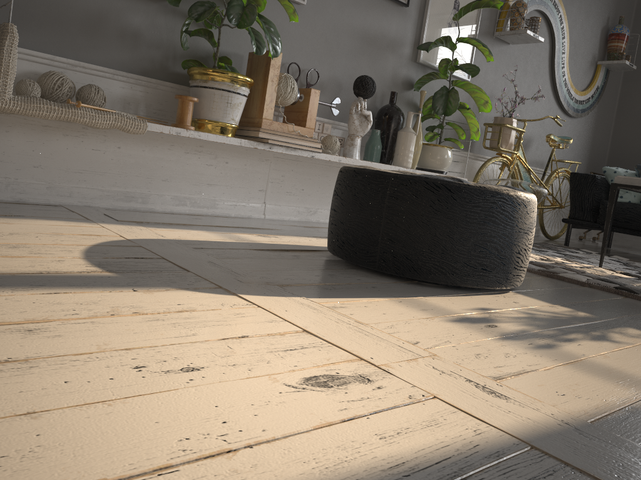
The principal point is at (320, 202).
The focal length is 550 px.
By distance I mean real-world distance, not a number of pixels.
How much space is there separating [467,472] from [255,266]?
1.07m

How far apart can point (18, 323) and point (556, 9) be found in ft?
15.7

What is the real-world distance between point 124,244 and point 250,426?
44.0 inches

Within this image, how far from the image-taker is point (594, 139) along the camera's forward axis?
5491mm

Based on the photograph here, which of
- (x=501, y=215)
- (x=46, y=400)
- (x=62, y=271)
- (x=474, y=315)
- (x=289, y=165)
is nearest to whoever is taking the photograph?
(x=46, y=400)

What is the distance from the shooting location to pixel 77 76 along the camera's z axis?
229 centimetres

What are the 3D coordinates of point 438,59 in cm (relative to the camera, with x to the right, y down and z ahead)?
(80, -97, 373)

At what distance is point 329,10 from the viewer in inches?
122

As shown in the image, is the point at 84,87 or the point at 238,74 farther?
the point at 238,74

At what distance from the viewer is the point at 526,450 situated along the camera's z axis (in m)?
0.71

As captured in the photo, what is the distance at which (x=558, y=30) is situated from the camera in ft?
15.3

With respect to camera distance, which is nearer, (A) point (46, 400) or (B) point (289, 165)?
(A) point (46, 400)

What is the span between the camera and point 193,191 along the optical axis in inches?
107

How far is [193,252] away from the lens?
1682 millimetres

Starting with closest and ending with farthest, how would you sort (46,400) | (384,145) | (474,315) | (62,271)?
1. (46,400)
2. (62,271)
3. (474,315)
4. (384,145)

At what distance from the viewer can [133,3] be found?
240 centimetres

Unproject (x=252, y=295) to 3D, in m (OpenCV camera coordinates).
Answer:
(-0.16, 0.21, 1.27)

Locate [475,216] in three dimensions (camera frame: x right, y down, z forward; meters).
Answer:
(0.47, 0.04, 1.69)

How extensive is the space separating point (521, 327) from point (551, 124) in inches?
157

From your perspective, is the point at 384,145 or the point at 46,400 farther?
the point at 384,145

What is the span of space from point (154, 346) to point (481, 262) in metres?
1.14

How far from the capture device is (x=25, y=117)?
7.19ft

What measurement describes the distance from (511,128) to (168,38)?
99.6 inches
